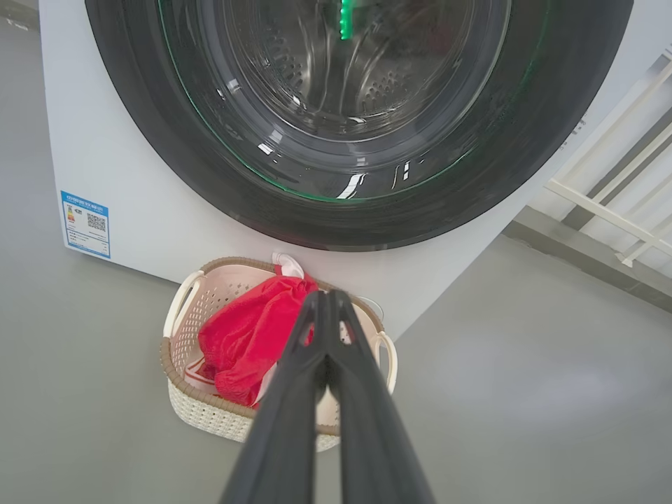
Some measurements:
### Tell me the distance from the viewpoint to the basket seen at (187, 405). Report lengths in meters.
0.370 meters

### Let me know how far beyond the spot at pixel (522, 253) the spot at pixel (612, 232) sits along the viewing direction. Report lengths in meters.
0.293 meters

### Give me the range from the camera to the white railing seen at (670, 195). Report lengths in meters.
1.425 meters

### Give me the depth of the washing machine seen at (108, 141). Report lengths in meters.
0.408 meters

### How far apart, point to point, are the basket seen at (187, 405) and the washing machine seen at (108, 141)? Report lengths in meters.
0.331 meters

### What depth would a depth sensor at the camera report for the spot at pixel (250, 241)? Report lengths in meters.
0.504 meters

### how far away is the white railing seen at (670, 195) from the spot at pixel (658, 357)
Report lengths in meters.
0.726 meters

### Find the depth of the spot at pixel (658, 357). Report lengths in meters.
1.171 meters

